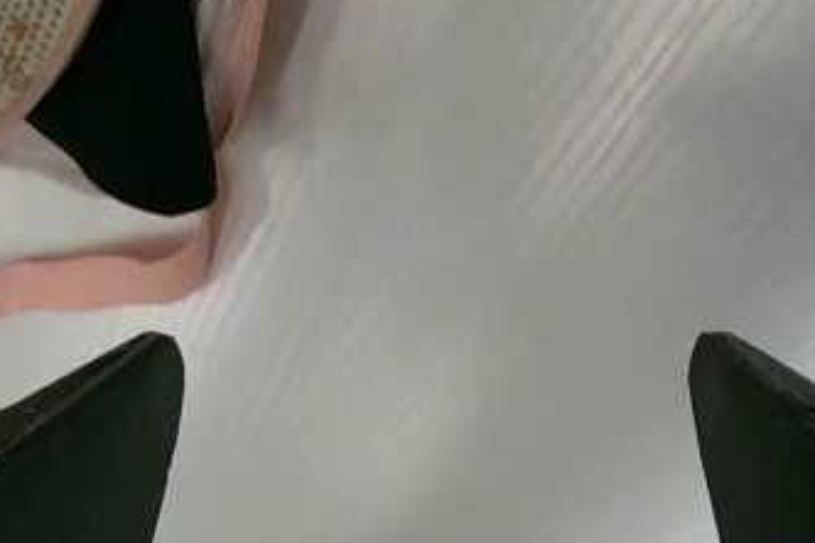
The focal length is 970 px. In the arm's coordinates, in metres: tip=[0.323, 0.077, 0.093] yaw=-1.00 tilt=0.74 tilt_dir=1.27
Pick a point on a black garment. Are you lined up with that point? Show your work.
Black garment: pixel (126, 106)
Going straight down, the gripper lands at: (629, 212)
Gap right in the image ≈ -0.115 m
Gap up in the image ≈ 0.019 m
Image right, in the arm's axes = (cos(yaw), sin(yaw)) = (cos(-1.00), sin(-1.00)) = (0.540, -0.841)
Image up, in the arm's axes = (-sin(yaw), cos(yaw)) = (0.841, 0.540)
Move = gap right × image right + gap up × image up = -0.115 × (0.540, -0.841) + 0.019 × (0.841, 0.540) = (-0.046, 0.107) m
New position = tip + move = (0.323, 0.077) + (-0.046, 0.107) = (0.277, 0.184) m
Distance to move = √((-0.046)² + 0.107²) = 0.116 m
Lined up (within 0.02 m)? 0.116 ≥ 0.02, so no
